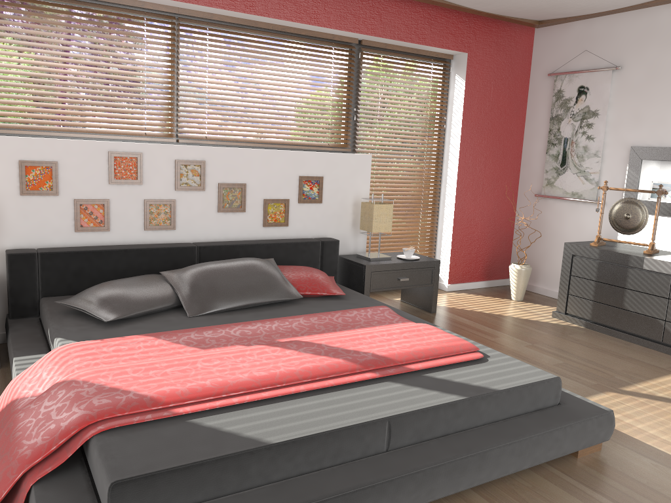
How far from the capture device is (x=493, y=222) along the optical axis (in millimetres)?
5500

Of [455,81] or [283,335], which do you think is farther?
[455,81]

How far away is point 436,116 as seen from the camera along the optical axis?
16.9 feet

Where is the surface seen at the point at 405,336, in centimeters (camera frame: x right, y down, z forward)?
(33, 40, 277)

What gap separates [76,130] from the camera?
3.69 metres

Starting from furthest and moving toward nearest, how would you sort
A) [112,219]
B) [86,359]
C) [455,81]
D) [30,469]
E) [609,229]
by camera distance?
[455,81] → [609,229] → [112,219] → [86,359] → [30,469]

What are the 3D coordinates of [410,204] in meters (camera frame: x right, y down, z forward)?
(0.67, -0.42, 5.19)

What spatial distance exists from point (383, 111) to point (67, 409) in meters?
3.61

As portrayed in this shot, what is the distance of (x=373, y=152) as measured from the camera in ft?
16.0

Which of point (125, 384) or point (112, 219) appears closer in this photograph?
point (125, 384)

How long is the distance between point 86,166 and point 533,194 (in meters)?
3.88

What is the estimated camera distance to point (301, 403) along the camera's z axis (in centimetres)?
210

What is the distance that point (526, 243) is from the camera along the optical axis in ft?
18.2

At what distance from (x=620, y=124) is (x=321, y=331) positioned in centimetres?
330

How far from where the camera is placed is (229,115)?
4.17m

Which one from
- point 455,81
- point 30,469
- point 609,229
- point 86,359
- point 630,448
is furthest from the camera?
point 455,81

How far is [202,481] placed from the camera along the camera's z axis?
5.52 ft

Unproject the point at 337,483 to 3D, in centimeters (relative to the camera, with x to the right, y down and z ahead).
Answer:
(1, 73, 182)

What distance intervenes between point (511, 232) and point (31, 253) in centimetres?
418

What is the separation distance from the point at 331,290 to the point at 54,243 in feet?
5.54

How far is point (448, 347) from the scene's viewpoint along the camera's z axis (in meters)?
2.66

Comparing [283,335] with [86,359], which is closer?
[86,359]

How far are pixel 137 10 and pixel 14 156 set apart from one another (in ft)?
4.13
